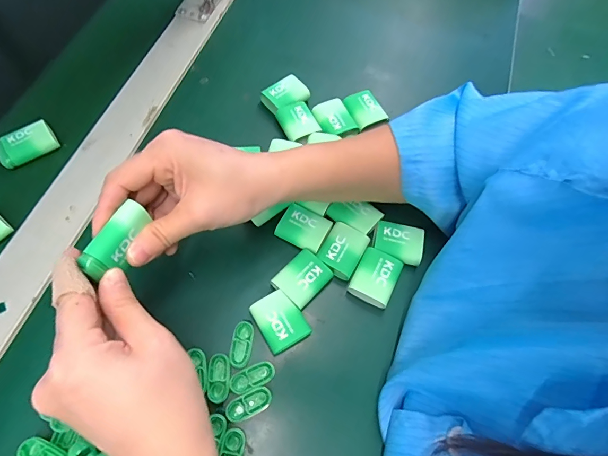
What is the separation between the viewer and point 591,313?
201 millimetres

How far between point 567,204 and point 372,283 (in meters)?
0.152

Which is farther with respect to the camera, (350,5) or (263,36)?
(350,5)

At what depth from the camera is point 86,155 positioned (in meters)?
0.367

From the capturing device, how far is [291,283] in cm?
31.0

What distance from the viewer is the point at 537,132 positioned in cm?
25.1

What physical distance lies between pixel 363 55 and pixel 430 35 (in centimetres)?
11.7

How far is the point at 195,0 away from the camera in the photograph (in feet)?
1.476

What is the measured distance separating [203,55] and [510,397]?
0.426m

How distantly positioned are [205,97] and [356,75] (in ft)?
0.562

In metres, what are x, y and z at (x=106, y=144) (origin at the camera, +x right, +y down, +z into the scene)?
(-0.194, -0.082, 0.374)

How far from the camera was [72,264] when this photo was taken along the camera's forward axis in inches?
8.37

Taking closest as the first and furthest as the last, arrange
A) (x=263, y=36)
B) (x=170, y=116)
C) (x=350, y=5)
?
(x=170, y=116), (x=263, y=36), (x=350, y=5)

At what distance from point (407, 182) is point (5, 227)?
0.344 metres

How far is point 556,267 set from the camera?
21.4 cm

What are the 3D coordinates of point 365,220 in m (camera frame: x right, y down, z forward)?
(0.055, -0.007, 0.338)

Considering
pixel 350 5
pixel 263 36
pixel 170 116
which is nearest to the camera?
pixel 170 116

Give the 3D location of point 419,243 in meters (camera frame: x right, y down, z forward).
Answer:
(0.101, 0.013, 0.335)

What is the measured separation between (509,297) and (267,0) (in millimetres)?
442

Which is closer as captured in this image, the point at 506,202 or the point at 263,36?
the point at 506,202

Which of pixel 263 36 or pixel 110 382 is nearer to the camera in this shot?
pixel 110 382

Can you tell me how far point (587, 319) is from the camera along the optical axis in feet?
0.661

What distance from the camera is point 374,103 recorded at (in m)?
0.393
